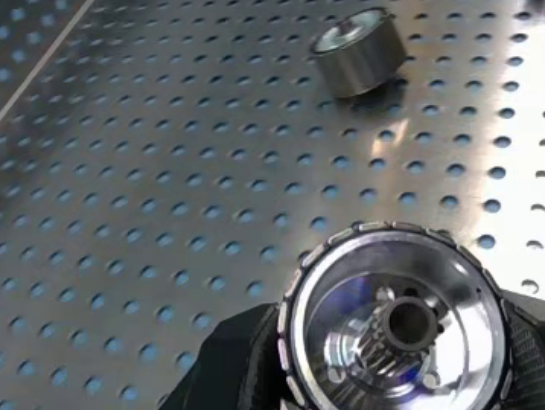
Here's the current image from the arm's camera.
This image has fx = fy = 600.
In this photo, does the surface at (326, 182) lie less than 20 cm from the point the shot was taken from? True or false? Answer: false
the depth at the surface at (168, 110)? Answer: around 30.7 cm
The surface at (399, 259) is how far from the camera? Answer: around 9.9 cm
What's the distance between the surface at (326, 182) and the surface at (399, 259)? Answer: around 15.0 cm
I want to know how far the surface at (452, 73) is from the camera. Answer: around 26.5 cm
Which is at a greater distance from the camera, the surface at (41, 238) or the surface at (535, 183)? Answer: the surface at (41, 238)
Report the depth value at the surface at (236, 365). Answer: around 8.0 cm
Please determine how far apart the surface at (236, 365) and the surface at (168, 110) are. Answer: around 24.1 cm
